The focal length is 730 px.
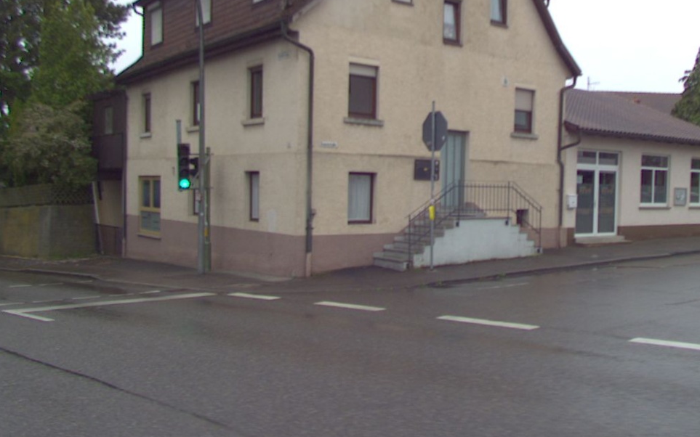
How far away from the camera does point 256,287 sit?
1600cm

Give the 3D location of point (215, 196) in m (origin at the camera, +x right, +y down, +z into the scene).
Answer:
(-3.55, -0.58, 19.82)

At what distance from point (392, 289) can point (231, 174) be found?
6.04 meters

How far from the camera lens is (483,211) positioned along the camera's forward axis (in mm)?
19369

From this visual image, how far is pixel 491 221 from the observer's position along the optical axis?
711 inches

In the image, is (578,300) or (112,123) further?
(112,123)

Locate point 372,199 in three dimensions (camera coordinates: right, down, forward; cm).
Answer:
(57, -44, 1749)

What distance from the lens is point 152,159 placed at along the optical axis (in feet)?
79.0

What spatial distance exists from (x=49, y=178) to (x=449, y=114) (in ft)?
58.7

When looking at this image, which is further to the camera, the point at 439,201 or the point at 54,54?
the point at 54,54

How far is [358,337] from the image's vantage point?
56.3 feet

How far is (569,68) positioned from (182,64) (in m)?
11.2

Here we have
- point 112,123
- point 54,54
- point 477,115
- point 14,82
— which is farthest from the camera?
point 14,82

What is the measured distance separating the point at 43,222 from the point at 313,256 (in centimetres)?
1628

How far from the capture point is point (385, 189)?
17508mm

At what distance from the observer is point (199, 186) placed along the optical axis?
1868 centimetres

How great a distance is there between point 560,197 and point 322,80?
860 centimetres

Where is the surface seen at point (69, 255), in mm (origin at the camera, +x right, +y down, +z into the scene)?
(-10581, 1354, 28655)

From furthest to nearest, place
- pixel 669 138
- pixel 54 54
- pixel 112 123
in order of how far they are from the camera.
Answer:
pixel 54 54
pixel 112 123
pixel 669 138

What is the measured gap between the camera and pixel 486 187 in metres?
19.4

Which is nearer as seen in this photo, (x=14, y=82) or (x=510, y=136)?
(x=510, y=136)

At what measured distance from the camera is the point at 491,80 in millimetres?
19407

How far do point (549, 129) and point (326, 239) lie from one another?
8.15 meters
